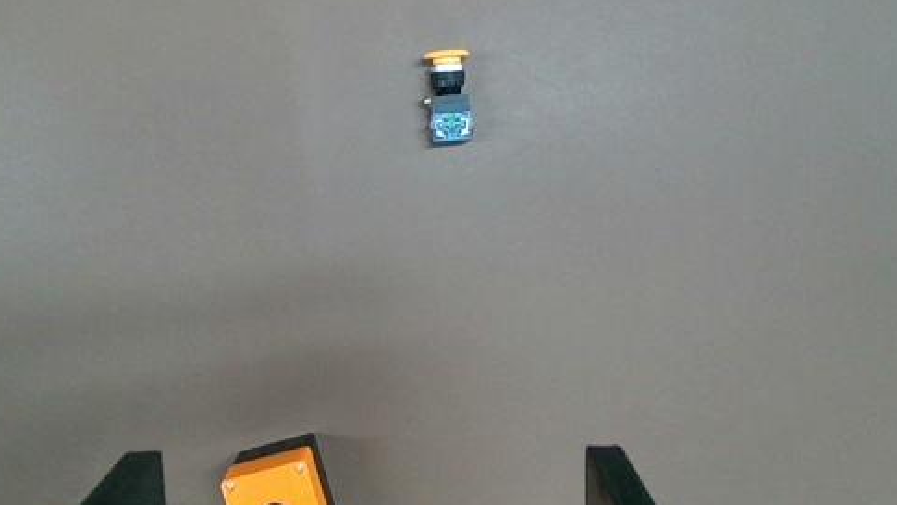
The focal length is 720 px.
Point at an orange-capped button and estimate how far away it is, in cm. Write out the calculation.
Pixel: (450, 104)
Endpoints: (444, 51), (451, 143)
Size in pixels = √((451 − 444)² + (143 − 51)²) = 92 px
Actual size ≈ 7.7 cm
Depth = focal length × actual size / size in pixels = 720 × 7.7 / 92 = 60.3 cm
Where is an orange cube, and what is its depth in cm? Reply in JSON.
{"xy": [280, 504], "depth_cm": 57.6}
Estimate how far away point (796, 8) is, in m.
0.625
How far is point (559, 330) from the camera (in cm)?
63.7
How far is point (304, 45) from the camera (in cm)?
61.6
